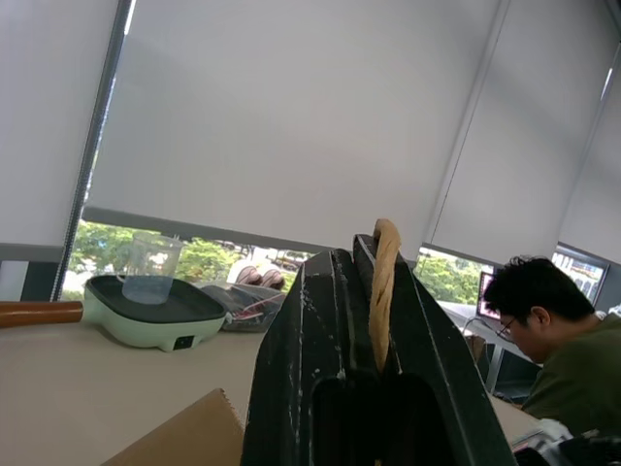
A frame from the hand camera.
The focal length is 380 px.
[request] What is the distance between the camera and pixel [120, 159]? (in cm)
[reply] 74.5
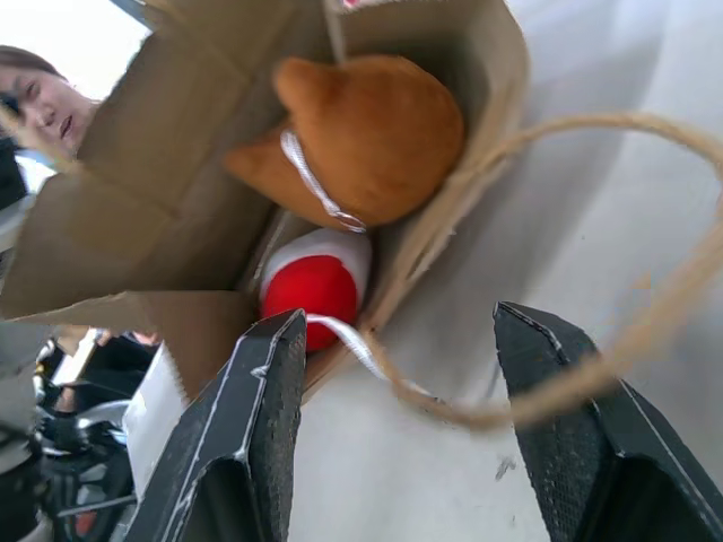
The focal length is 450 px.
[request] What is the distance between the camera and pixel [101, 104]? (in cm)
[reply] 18.3
